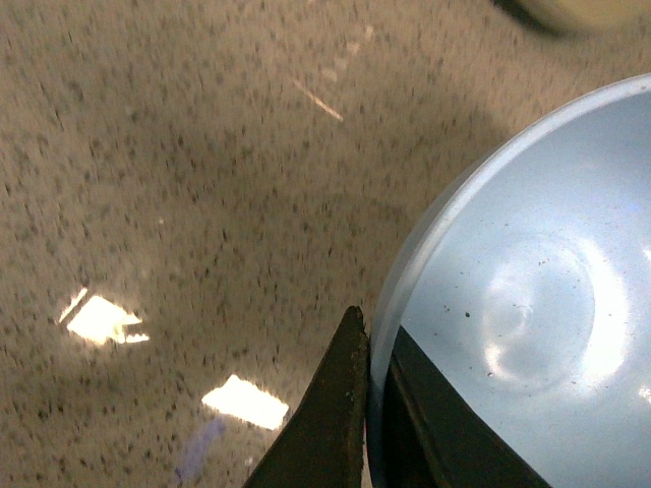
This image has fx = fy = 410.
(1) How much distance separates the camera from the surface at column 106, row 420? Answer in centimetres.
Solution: I'd say 12.8 centimetres.
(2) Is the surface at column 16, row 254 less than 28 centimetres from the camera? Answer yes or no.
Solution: yes
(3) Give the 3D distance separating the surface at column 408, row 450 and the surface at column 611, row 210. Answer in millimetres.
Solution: 102 millimetres or so.
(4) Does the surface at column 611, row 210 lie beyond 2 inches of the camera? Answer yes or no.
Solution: yes
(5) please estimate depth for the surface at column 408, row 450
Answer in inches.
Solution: 2.6 inches, roughly.
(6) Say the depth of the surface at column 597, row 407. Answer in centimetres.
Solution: The camera is 13.5 centimetres from the surface at column 597, row 407.
